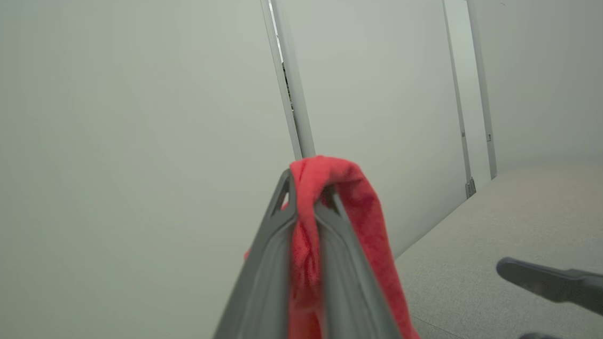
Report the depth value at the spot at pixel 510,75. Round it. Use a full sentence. The image puts the spot at pixel 510,75 at a depth of 41 inches.
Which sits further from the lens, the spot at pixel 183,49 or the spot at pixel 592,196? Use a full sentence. As for the spot at pixel 592,196 and the spot at pixel 183,49, the farther away is the spot at pixel 592,196.
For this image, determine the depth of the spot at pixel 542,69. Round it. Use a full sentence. Measured from the camera, the spot at pixel 542,69 is 37 inches away.
